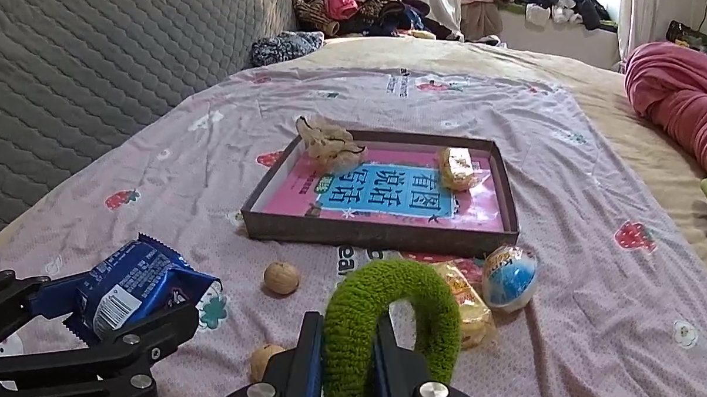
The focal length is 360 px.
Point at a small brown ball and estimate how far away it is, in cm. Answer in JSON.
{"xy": [281, 278], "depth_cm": 31.9}
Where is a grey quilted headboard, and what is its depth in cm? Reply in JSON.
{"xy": [73, 42], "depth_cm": 53.7}
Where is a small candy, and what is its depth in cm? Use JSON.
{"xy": [510, 270], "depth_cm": 26.8}
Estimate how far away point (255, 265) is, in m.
0.36
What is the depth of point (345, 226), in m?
0.37
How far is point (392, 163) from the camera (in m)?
0.52
